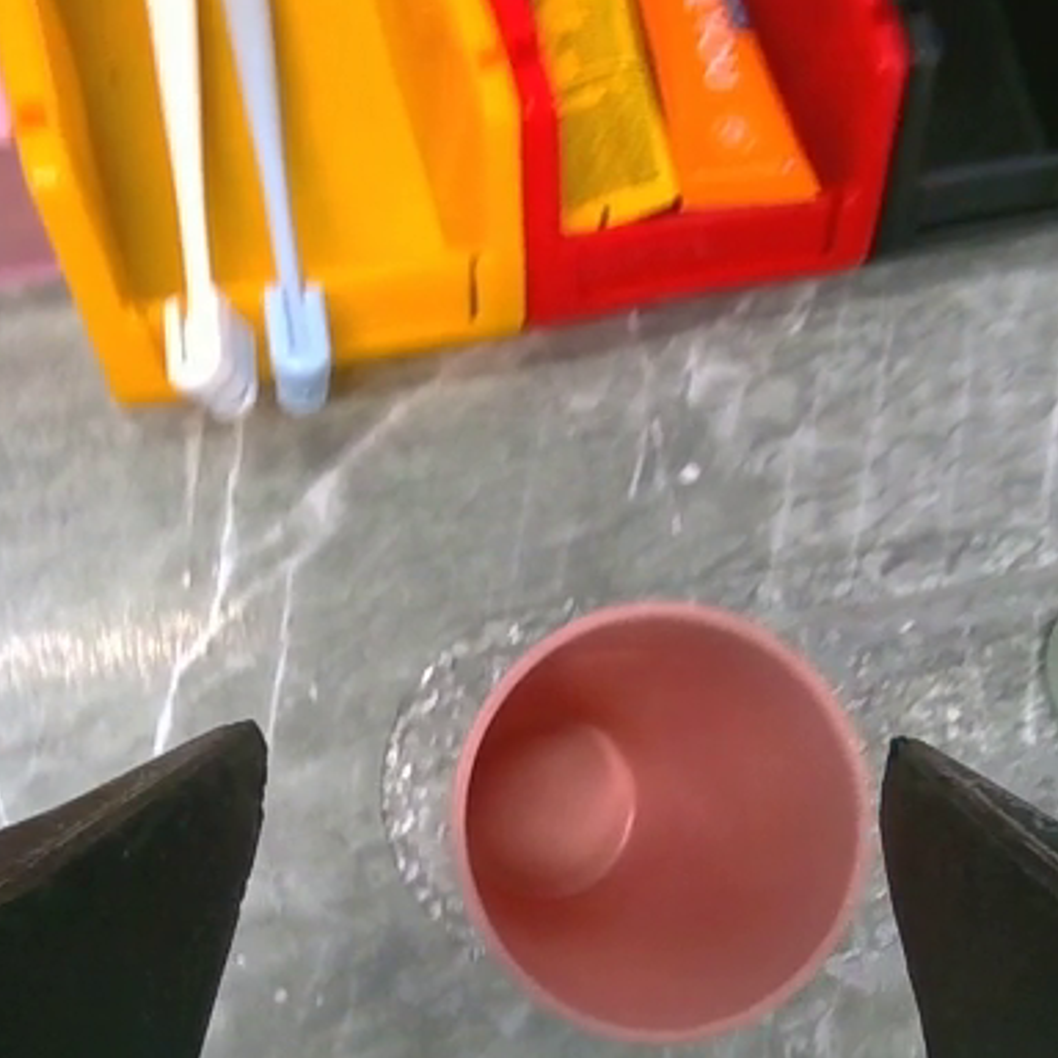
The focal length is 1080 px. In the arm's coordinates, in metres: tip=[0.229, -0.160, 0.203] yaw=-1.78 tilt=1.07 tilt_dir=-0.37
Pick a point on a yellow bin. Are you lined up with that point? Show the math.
Yellow bin: pixel (400, 100)
Spot straight below the gripper: (418, 784)
Gap right in the image ≈ -0.016 m
Gap up in the image ≈ 0.221 m
Image right, in the arm's axes = (cos(yaw), sin(yaw)) = (cos(-1.78), sin(-1.78)) = (-0.208, -0.978)
Image up, in the arm's axes = (-sin(yaw), cos(yaw)) = (0.978, -0.208)
Move = gap right × image right + gap up × image up = -0.016 × (-0.208, -0.978) + 0.221 × (0.978, -0.208) = (0.219, -0.030) m
Goal = tip + move = (0.229, -0.160) + (0.219, -0.030) = (0.448, -0.190) m
Length of the move = √(0.219² + (-0.030)²) = 0.221 m
Lined up (within 0.02 m)? 0.221 ≥ 0.02, so no
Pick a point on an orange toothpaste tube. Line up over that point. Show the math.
Orange toothpaste tube: pixel (737, 152)
Spot straight below the gripper: (418, 784)
Gap right in the image ≈ 0.085 m
Gap up in the image ≈ 0.197 m
Image right, in the arm's axes = (cos(yaw), sin(yaw)) = (cos(-1.78), sin(-1.78)) = (-0.208, -0.978)
Image up, in the arm's axes = (-sin(yaw), cos(yaw)) = (0.978, -0.208)
Move = gap right × image right + gap up × image up = 0.085 × (-0.208, -0.978) + 0.197 × (0.978, -0.208) = (0.175, -0.124) m
Goal = tip + move = (0.229, -0.160) + (0.175, -0.124) = (0.404, -0.284) m
Length of the move = √(0.175² + (-0.124)²) = 0.214 m
Lined up before the move (within 0.02 m)? 0.214 ≥ 0.02, so no
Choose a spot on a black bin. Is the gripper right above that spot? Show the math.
Black bin: pixel (1053, 70)
Spot straight below the gripper: (418, 784)
Gap right in the image ≈ 0.224 m
Gap up in the image ≈ 0.271 m
Image right, in the arm's axes = (cos(yaw), sin(yaw)) = (cos(-1.78), sin(-1.78)) = (-0.208, -0.978)
Image up, in the arm's axes = (-sin(yaw), cos(yaw)) = (0.978, -0.208)
Move = gap right × image right + gap up × image up = 0.224 × (-0.208, -0.978) + 0.271 × (0.978, -0.208) = (0.218, -0.275) m
Goal = tip + move = (0.229, -0.160) + (0.218, -0.275) = (0.447, -0.435) m
Length of the move = √(0.218² + (-0.275)²) = 0.351 m
Lined up (within 0.02 m)? 0.351 ≥ 0.02, so no
